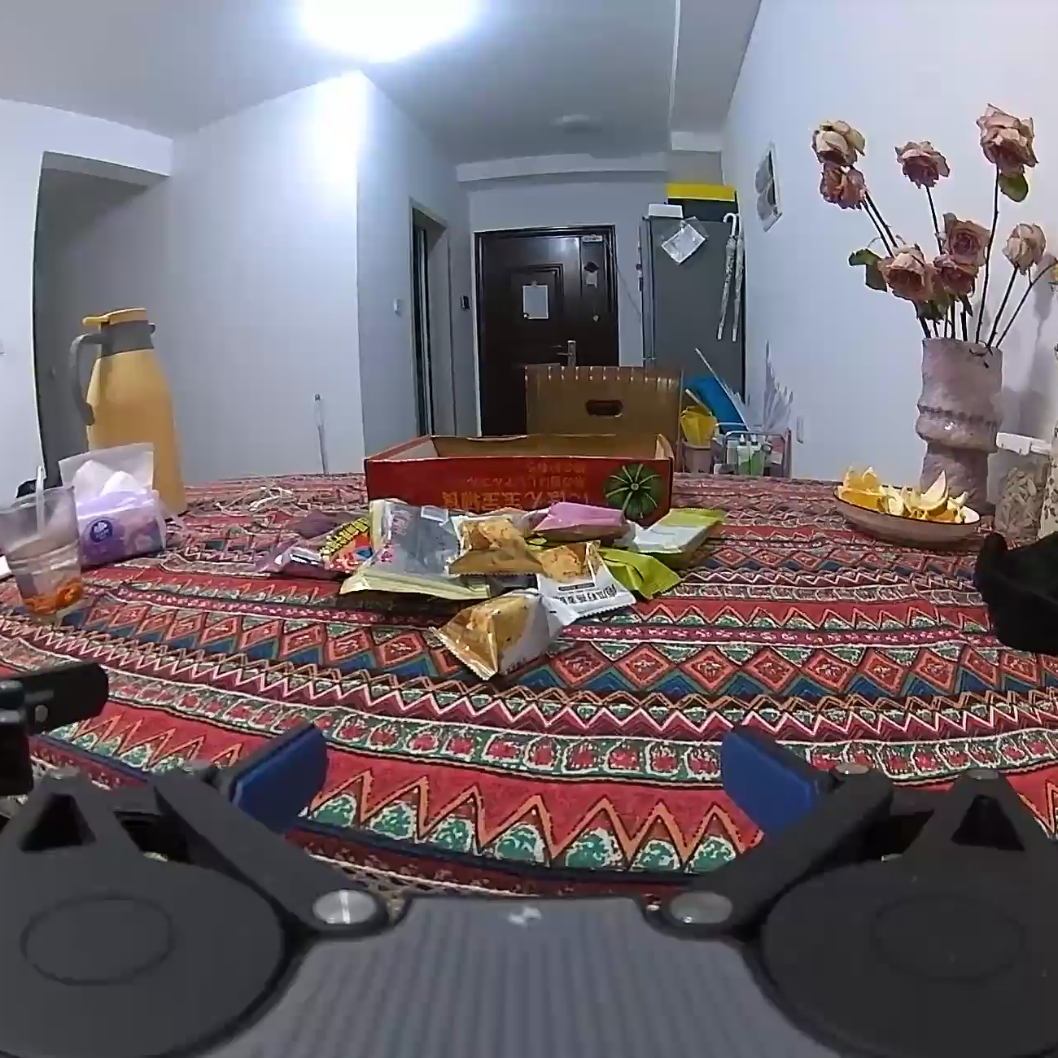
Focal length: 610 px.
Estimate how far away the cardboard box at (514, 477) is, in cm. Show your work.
Real size ≈ 32.5 cm
Edges: (365, 477), (671, 479)
Size in pixels = sqrt((671 - 365)^2 + (479 - 477)^2) = 306 px
Depth = focal length * real size / size in pixels = 610 * 32.5 / 306 = 64.8 cm
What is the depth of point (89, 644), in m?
0.36
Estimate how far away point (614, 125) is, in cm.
333.1
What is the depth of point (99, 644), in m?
0.37
